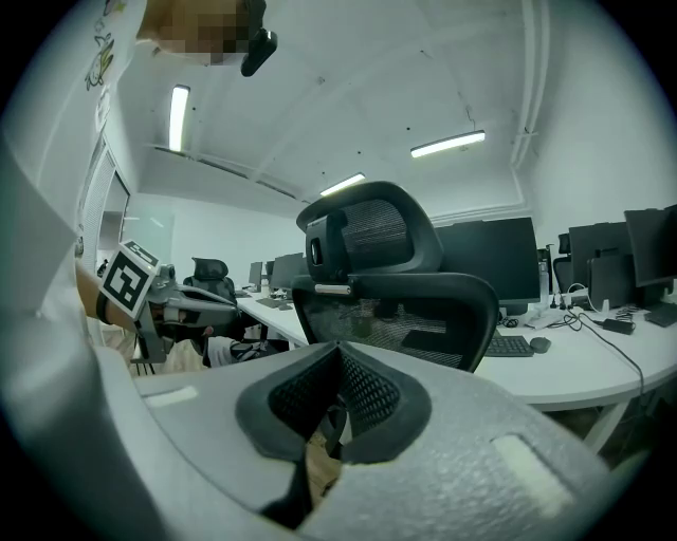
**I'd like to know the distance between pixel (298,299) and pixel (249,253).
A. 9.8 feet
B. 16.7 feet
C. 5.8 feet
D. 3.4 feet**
A

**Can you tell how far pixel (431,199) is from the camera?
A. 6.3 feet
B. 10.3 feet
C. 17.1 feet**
B

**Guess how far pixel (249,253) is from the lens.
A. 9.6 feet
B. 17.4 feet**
A

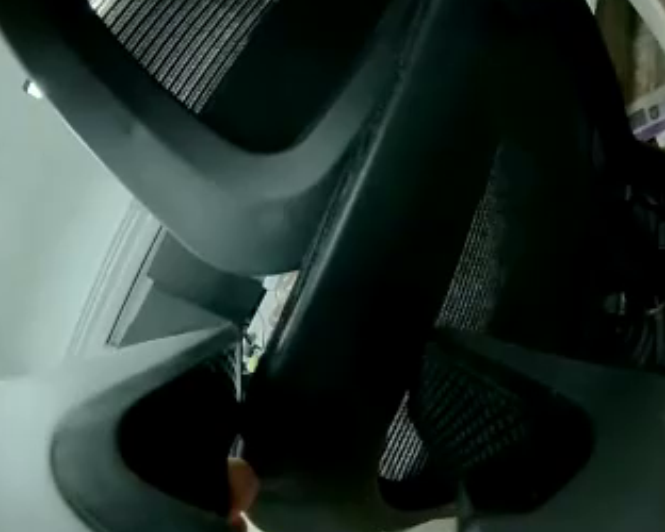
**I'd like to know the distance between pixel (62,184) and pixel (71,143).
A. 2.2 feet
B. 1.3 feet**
B

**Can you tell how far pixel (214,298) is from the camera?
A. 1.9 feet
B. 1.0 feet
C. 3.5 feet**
C

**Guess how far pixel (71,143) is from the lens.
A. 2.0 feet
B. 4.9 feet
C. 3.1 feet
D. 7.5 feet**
D

